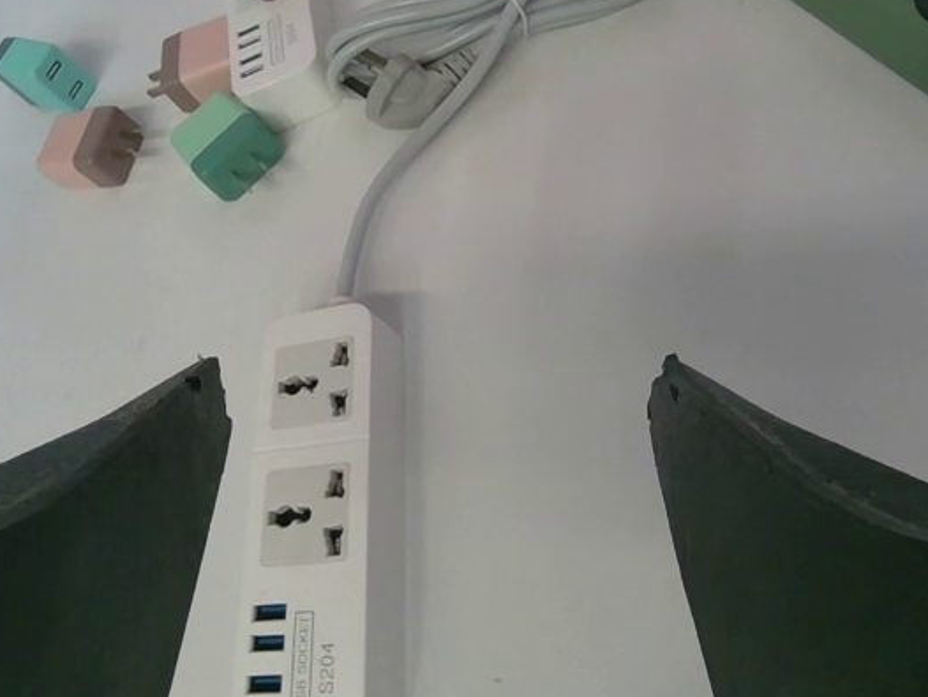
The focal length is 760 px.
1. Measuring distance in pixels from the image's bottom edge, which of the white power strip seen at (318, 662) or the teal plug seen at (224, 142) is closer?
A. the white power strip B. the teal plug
A. the white power strip
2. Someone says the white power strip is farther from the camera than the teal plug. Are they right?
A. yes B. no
B. no
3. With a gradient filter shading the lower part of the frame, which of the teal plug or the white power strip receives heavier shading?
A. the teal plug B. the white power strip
B. the white power strip
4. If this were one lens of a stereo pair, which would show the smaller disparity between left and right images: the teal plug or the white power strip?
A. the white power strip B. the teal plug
B. the teal plug
